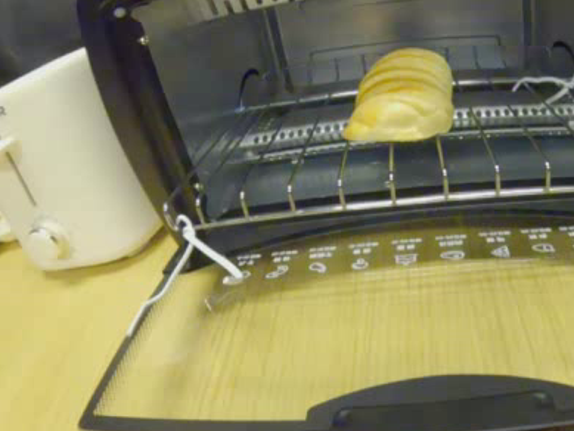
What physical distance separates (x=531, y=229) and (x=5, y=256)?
1.424ft

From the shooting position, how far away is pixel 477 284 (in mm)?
209

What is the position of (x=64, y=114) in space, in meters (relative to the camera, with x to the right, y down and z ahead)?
(-0.128, -0.070, 0.249)

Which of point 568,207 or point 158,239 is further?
point 158,239

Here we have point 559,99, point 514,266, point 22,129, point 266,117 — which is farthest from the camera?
point 266,117

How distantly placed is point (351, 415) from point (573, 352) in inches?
4.02

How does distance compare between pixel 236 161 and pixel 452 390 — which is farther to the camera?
pixel 236 161

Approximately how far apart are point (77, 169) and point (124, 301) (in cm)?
9.4

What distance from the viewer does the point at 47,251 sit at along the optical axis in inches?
11.46

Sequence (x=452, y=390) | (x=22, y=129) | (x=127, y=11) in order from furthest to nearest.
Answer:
(x=22, y=129) > (x=127, y=11) > (x=452, y=390)

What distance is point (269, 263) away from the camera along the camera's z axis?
26.6 cm

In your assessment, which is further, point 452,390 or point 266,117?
point 266,117

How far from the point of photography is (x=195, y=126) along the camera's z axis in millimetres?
248

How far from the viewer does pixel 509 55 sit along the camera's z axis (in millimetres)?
361

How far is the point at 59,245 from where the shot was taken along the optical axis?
290mm

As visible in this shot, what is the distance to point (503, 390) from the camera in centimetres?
11.5

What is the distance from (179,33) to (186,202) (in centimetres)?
10.1

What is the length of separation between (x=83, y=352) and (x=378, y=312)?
164mm

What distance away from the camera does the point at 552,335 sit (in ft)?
0.554

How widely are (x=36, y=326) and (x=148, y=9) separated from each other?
22.4 cm

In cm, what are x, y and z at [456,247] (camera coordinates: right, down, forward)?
(8.7, 1.7, 23.9)

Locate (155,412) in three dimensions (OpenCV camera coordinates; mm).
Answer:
(-61, 92, 189)

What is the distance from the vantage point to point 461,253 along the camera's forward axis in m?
0.233
